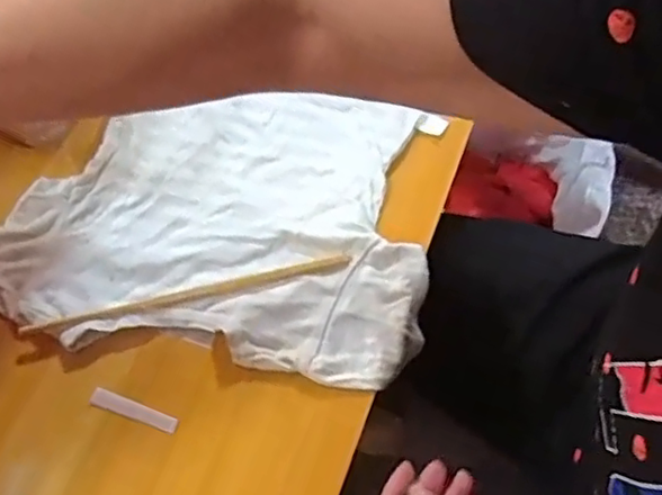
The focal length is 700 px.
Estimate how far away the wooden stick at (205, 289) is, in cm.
48.4
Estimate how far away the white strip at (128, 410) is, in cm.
45.4
